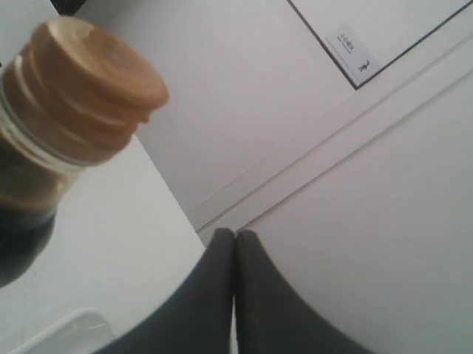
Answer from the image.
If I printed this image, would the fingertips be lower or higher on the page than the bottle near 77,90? lower
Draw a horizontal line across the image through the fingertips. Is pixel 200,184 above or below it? above
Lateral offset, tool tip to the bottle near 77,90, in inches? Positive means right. -1.7
